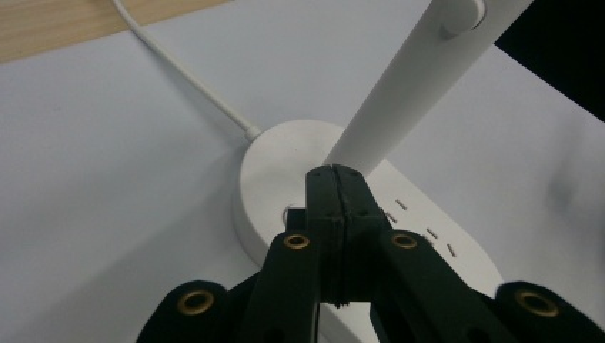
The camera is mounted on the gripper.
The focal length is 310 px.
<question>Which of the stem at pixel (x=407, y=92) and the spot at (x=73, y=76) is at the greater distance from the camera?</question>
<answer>The farther one is the spot at (x=73, y=76).</answer>
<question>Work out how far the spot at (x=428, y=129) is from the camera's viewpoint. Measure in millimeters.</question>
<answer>Looks like 281 mm.</answer>
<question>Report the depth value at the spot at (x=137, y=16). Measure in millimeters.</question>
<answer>Its depth is about 262 mm.</answer>
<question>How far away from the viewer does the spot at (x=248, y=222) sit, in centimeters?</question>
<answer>Close to 15.1 cm.</answer>
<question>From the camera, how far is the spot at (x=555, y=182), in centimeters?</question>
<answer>Somewhere near 30.1 cm.</answer>
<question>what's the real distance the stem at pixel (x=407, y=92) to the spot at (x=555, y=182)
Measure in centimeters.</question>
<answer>It comes to 29.4 cm.</answer>
